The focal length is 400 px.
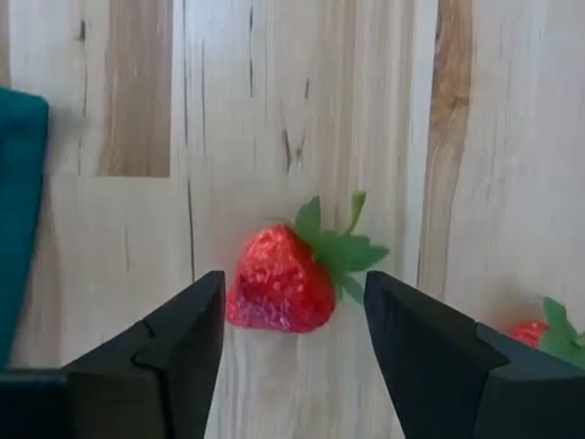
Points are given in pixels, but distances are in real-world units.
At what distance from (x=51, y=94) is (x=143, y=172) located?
3.2 cm

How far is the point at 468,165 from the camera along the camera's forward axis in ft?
0.472

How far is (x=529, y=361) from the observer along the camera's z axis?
0.206 ft

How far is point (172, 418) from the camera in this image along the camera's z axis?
0.061 meters

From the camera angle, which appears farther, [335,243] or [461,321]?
[335,243]

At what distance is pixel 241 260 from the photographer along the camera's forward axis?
0.120 m

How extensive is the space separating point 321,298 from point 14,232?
89mm

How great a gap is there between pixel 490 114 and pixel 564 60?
37 millimetres

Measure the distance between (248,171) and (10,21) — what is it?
0.250 feet

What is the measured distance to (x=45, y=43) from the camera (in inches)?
4.09

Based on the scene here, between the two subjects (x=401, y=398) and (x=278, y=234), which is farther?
(x=278, y=234)

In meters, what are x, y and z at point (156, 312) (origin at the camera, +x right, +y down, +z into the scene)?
(-0.027, 0.018, 0.076)

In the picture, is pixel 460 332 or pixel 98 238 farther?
pixel 98 238

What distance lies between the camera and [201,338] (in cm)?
7.7

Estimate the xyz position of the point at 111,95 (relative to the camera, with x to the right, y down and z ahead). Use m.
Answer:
(-0.052, -0.035, 0.110)

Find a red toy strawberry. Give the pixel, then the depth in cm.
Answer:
(285, 277), 11.3 cm

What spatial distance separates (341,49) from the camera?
0.127 m

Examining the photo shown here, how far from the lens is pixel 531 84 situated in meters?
0.148
